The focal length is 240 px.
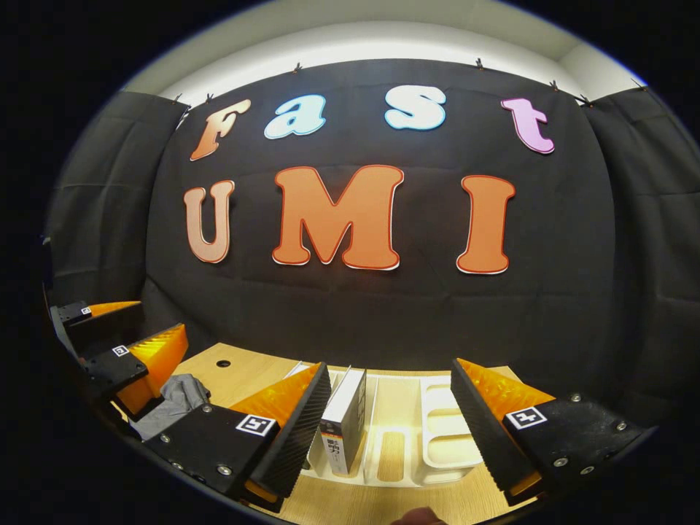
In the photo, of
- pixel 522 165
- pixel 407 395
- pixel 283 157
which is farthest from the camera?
pixel 283 157

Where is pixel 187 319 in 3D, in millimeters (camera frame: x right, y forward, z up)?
(-774, 866, -287)

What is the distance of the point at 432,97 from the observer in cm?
51.8

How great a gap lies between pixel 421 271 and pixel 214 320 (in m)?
0.813

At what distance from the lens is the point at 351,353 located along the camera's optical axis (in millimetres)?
700

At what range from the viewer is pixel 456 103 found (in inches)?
19.80

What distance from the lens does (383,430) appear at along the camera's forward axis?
38.6cm

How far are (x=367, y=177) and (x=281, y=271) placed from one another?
1.298 feet

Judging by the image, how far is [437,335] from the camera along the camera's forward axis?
24.51 inches

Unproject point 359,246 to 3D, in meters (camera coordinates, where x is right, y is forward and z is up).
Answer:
(0.026, 0.619, 0.049)

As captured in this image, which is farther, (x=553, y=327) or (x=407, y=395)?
(x=553, y=327)

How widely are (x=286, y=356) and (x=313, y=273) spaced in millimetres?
383

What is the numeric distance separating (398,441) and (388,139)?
2.768 feet

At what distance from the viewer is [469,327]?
0.598 meters

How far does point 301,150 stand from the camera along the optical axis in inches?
24.65

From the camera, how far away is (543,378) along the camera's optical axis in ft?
1.791

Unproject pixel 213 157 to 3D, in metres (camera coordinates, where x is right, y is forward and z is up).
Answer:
(-0.544, 0.705, 0.454)

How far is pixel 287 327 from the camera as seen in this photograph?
28.90 inches

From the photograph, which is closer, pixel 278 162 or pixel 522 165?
pixel 522 165

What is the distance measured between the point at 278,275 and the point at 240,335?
35.1 cm

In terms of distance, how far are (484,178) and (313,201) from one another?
18.81 inches

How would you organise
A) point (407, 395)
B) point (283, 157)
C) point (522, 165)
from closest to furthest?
point (407, 395)
point (522, 165)
point (283, 157)

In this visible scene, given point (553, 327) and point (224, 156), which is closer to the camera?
point (553, 327)
